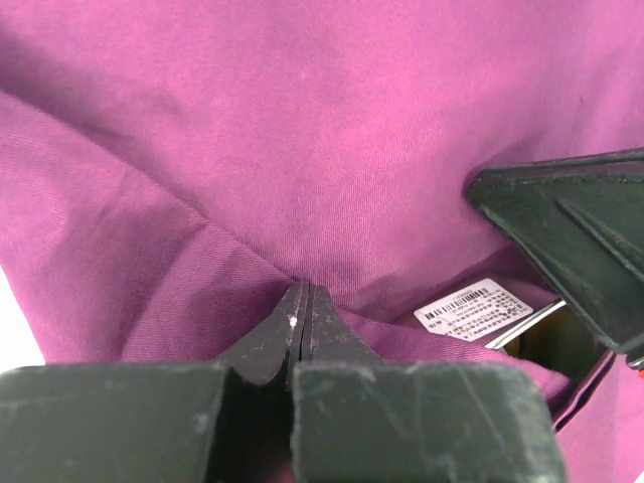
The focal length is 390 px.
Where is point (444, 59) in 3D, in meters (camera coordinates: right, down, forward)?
(0.043, -0.068, 0.141)

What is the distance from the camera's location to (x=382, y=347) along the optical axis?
0.462 feet

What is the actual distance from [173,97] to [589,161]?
0.441 ft

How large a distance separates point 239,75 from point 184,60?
1.6cm

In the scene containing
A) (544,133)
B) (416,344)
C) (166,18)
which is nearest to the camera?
(166,18)

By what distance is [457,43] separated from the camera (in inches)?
5.58

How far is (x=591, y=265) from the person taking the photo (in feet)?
0.448

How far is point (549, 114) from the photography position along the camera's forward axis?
0.171 meters

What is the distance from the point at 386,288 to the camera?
6.22 inches

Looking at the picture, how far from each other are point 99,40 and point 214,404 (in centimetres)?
10.5

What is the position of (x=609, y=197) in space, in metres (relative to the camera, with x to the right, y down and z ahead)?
(0.092, -0.016, 0.126)

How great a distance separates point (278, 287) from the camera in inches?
5.40

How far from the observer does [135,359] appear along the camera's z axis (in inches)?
4.62

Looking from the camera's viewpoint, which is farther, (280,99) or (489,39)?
(489,39)

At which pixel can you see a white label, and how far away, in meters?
[473, 308], 0.155 meters

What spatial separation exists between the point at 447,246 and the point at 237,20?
0.115 m

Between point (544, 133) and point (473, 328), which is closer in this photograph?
point (473, 328)

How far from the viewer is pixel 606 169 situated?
12.5 cm

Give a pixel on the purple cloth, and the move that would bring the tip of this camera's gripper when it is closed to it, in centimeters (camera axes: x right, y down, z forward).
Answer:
(332, 131), offset (0.8, -5.5, -1.8)
